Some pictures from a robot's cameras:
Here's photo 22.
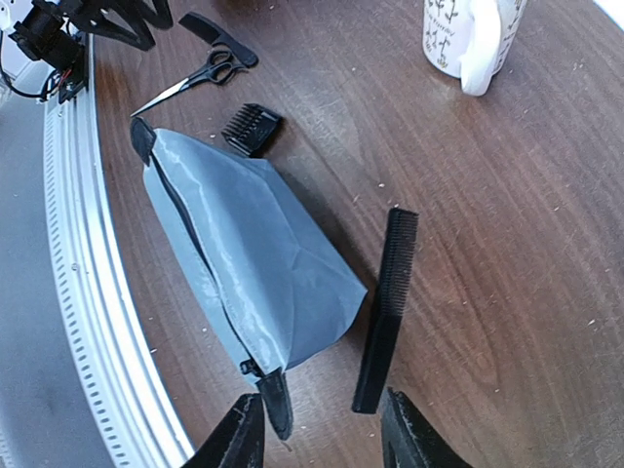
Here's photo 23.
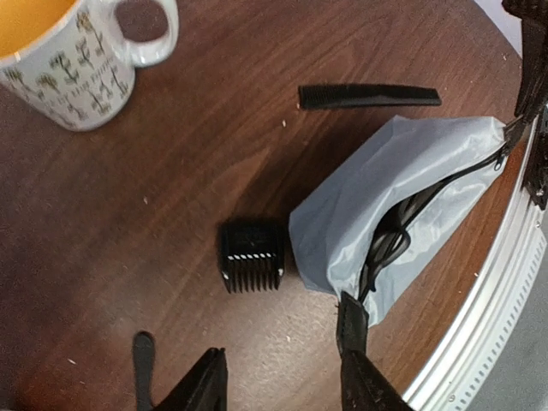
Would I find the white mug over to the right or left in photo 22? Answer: right
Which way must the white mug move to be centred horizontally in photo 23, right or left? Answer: right
